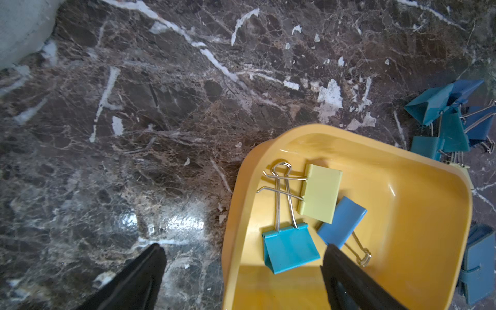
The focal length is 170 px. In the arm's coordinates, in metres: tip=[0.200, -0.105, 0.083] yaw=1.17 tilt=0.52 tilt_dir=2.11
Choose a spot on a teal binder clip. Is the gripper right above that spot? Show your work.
Teal binder clip: at (427, 106)
Spot straight below the gripper: (240, 246)
Offset right in the image: about 0.247 m
Offset up in the image: about 0.097 m
Image right, in the arm's axes = (cos(yaw), sin(yaw)) = (cos(1.17), sin(1.17)) = (0.390, 0.921)
Image up, in the arm's axes = (-sin(yaw), cos(yaw)) = (-0.921, 0.390)
Move = offset right * image right + offset up * image up = 0.247 * (0.390, 0.921) + 0.097 * (-0.921, 0.390) = (0.007, 0.265) m
Target = tip + move = (0.200, -0.105) + (0.007, 0.265) = (0.207, 0.160) m
Distance to move = sqrt(0.007^2 + 0.265^2) = 0.265 m
Lined up (within 0.02 m)? 0.265 >= 0.02, so no
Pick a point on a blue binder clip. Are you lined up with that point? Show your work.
Blue binder clip: at (290, 250)
Spot straight below the gripper: (240, 246)
Offset right in the image: about 0.065 m
Offset up in the image: about -0.040 m
Image right, in the arm's axes = (cos(yaw), sin(yaw)) = (cos(1.17), sin(1.17)) = (0.390, 0.921)
Image up, in the arm's axes = (-sin(yaw), cos(yaw)) = (-0.921, 0.390)
Move = offset right * image right + offset up * image up = 0.065 * (0.390, 0.921) + (-0.040) * (-0.921, 0.390) = (0.062, 0.044) m
Target = tip + move = (0.200, -0.105) + (0.062, 0.044) = (0.262, -0.061) m
Distance to move = sqrt(0.062^2 + 0.044^2) = 0.076 m
Lined up (within 0.02 m)? 0.076 >= 0.02, so no
